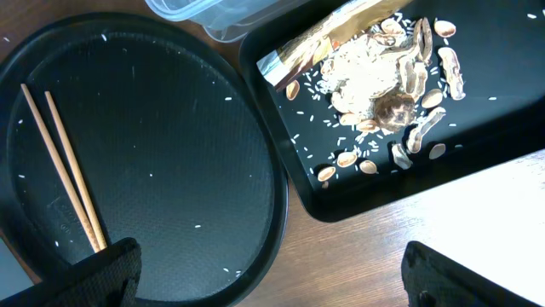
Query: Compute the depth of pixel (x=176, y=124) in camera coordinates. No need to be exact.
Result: 30 centimetres from the camera.
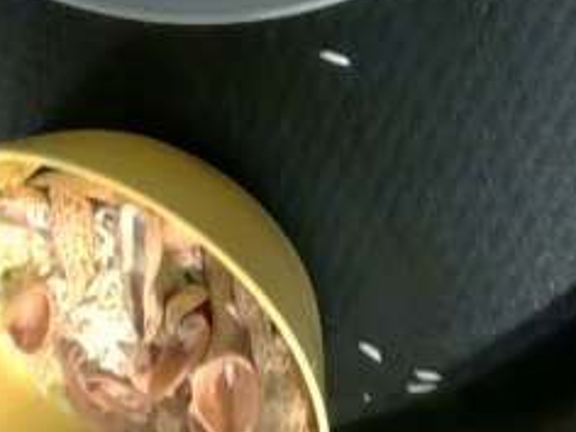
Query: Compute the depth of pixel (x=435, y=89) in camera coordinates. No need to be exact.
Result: 17 centimetres from the camera.
